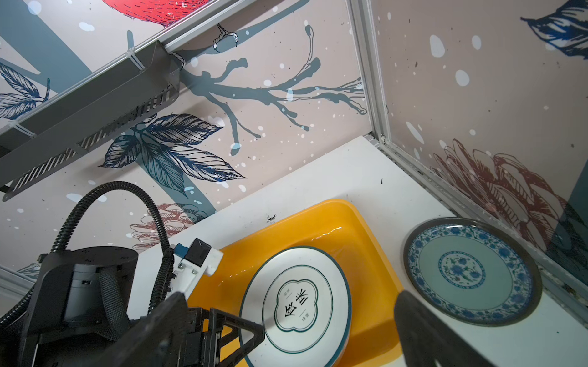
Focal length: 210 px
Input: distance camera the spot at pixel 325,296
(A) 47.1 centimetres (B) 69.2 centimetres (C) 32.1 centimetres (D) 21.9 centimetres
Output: C
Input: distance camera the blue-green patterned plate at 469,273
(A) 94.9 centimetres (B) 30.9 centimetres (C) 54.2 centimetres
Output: B
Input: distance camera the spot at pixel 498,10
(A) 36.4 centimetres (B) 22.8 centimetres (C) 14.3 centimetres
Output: B
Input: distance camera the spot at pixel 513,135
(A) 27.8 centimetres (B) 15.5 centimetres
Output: A
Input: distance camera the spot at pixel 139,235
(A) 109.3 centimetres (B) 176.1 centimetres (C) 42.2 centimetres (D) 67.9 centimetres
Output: D
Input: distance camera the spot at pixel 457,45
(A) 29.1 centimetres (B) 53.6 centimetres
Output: A
